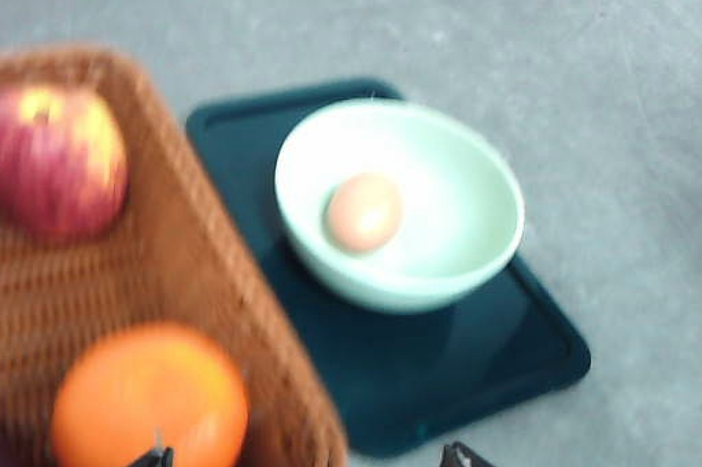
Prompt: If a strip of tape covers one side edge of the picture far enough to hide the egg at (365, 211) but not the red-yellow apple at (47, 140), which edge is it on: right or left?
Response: right

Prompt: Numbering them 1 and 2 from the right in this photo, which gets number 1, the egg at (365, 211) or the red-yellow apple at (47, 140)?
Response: the egg

